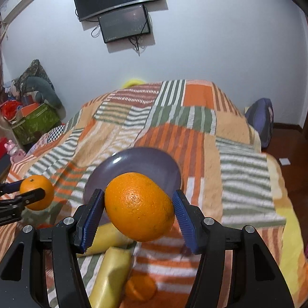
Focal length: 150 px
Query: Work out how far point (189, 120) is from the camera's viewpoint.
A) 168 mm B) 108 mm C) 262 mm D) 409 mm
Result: D)
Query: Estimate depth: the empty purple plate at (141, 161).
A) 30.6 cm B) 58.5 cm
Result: A)
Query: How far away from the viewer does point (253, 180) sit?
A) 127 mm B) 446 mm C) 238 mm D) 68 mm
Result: C)
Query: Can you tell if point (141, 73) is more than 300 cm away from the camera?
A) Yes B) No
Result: B)
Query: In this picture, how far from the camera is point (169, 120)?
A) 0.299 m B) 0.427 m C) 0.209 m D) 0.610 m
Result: B)
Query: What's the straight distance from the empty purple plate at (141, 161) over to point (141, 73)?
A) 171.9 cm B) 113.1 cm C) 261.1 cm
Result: B)
